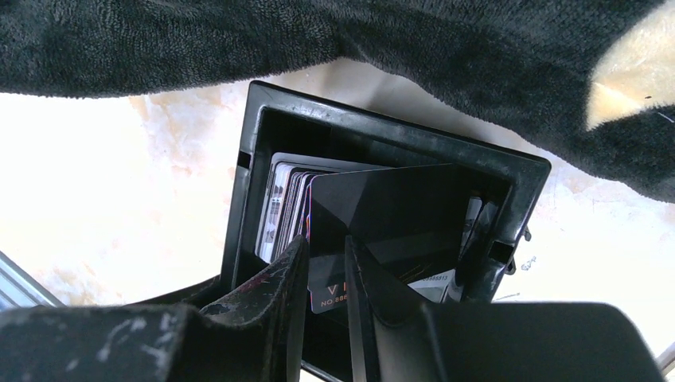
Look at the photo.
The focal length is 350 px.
distance camera pixel [506, 243]
No need to be exact. Approx. 14 cm
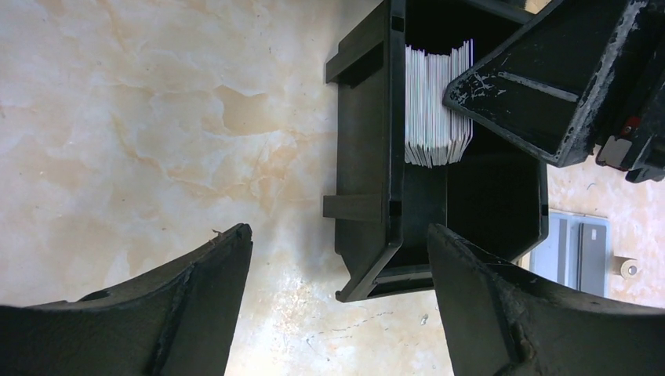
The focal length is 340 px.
distance camera pixel [325, 254]
No need to be exact. Approx. 23 cm
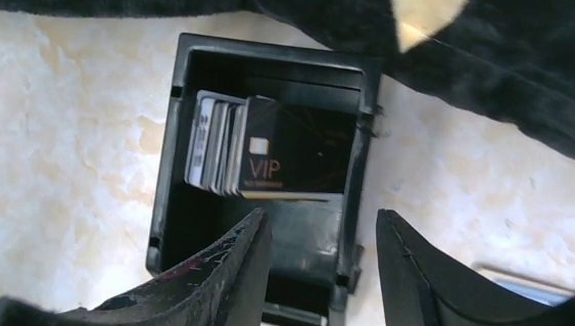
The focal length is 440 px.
distance camera pixel [48, 300]
No need to be exact. Approx. 38 cm
